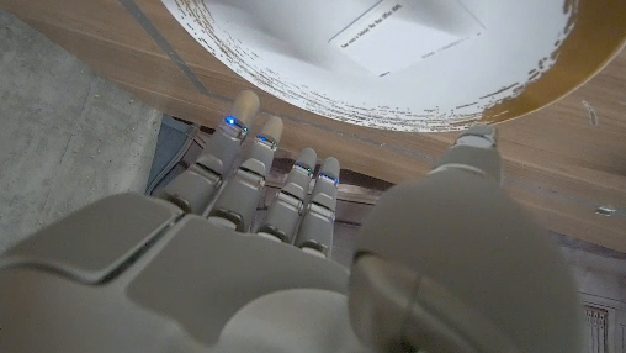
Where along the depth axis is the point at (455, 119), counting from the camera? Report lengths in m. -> 0.226 metres
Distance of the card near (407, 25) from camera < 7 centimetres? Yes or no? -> no
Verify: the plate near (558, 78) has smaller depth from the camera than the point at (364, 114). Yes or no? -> yes
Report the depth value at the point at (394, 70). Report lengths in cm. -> 20.6 centimetres
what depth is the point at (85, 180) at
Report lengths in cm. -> 54.1 centimetres
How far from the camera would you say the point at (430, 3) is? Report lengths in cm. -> 14.1 centimetres
